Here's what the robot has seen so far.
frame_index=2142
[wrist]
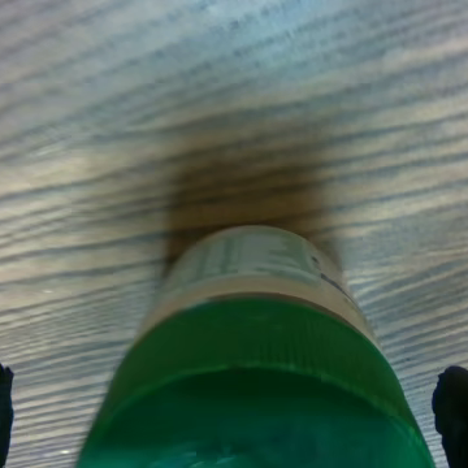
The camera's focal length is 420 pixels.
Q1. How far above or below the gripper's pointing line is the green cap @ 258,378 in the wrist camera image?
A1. up 2.2cm

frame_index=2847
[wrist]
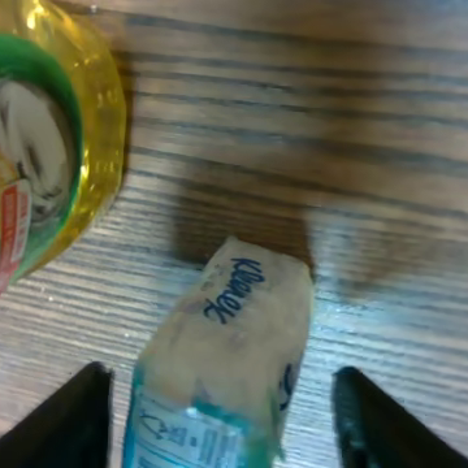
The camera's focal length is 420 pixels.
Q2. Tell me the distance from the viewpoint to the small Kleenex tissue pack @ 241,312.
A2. 8.5cm

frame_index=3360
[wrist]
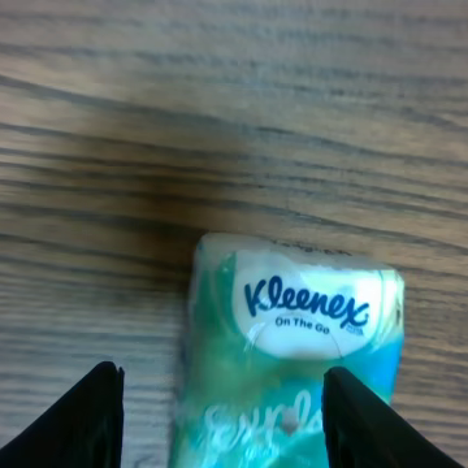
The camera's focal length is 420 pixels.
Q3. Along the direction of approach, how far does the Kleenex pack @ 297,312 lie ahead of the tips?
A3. 1.3cm

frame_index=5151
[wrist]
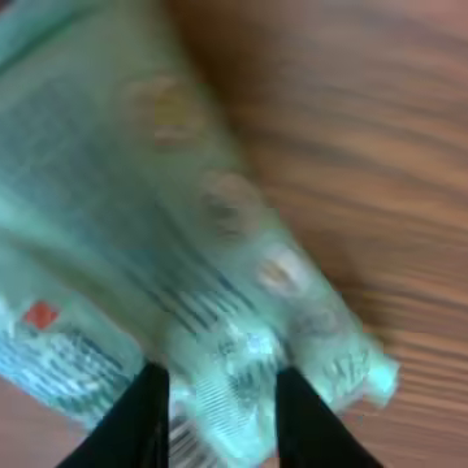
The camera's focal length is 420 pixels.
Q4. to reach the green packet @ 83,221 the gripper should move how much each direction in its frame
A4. left 3.1cm, up 3.7cm and forward 0.8cm

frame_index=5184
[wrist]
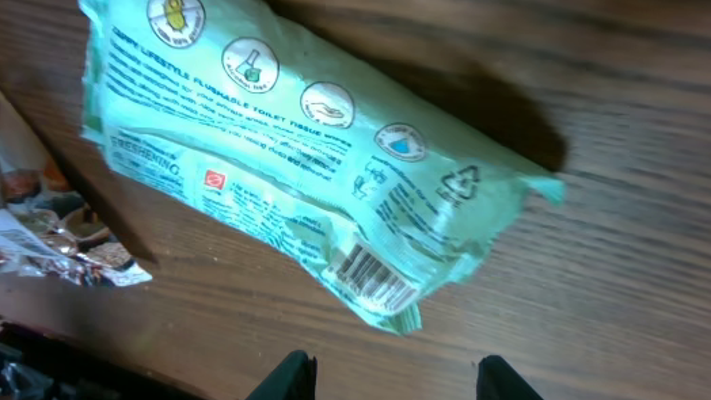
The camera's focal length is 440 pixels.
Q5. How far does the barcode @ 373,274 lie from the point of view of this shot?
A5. 12.6cm

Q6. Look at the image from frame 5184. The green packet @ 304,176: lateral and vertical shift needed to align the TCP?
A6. left 2.6cm and up 3.3cm

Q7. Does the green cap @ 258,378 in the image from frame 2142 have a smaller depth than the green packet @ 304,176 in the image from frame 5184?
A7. yes

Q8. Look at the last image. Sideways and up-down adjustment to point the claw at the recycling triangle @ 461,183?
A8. right 1.2cm and up 3.6cm

